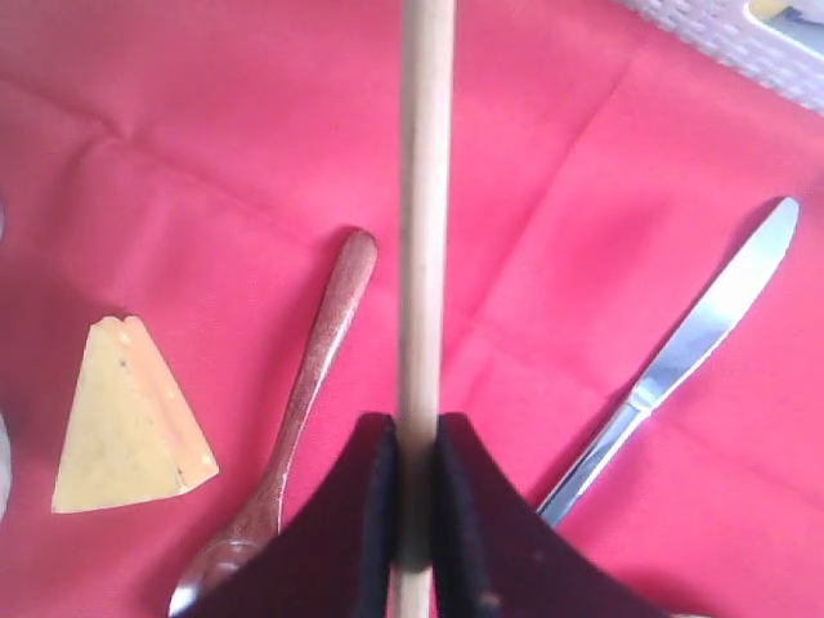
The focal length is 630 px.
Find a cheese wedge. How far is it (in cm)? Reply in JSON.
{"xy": [135, 447], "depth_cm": 22.7}
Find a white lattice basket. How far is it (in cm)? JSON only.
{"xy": [770, 54], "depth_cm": 22.4}
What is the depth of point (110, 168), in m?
0.259
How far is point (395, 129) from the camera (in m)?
0.258
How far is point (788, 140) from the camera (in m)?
0.249
